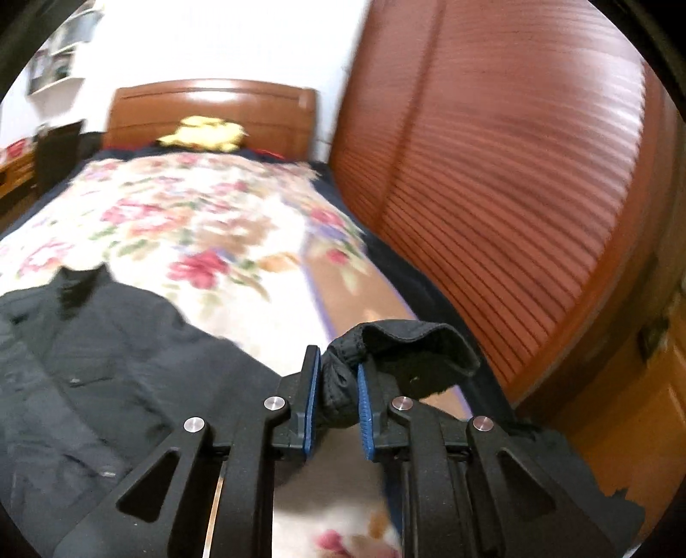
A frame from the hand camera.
Relative to the spot at column 438, row 238, how far back does the spot at column 363, row 78 sit?
(A) 779 mm
(B) 382 mm
(C) 1589 mm
(D) 3239 mm
B
How far away from the viewer does the spot at column 178, row 155 sit?
(A) 1118 mm
(B) 758 mm
A
How far does the spot at column 383, row 84 lie from the point of view of this shot?
(A) 819 mm
(B) 95 mm
(C) 195 mm
(D) 400 mm
A
Where along the depth axis is the spot at column 476, row 245, counting from the camera?
(A) 968 mm
(B) 485 mm
(C) 243 mm
B
